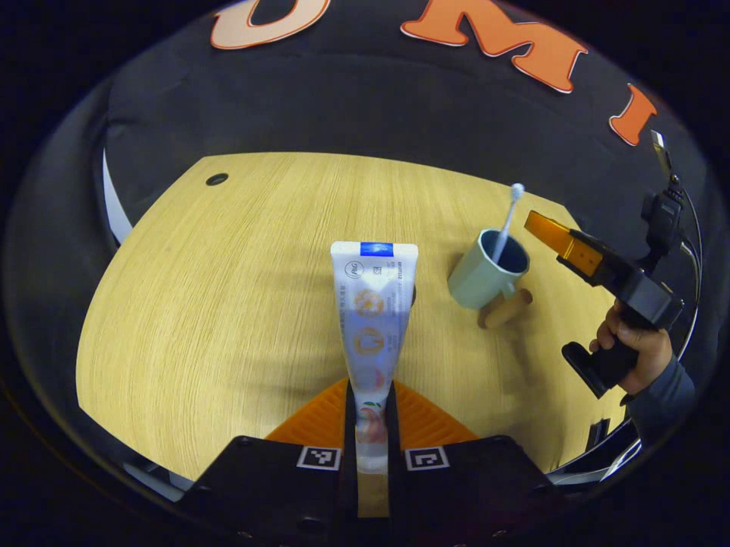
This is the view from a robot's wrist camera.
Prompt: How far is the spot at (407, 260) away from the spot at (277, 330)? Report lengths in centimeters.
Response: Best guess: 20.3 cm.

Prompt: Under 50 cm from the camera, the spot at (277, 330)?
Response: Yes

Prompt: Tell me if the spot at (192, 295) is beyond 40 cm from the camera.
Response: No

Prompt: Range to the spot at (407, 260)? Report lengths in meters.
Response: Roughly 0.092 m.

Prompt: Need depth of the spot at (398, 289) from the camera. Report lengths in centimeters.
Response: Around 9.3 cm.

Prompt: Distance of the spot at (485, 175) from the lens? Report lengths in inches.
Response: I'd estimate 20.5 in.

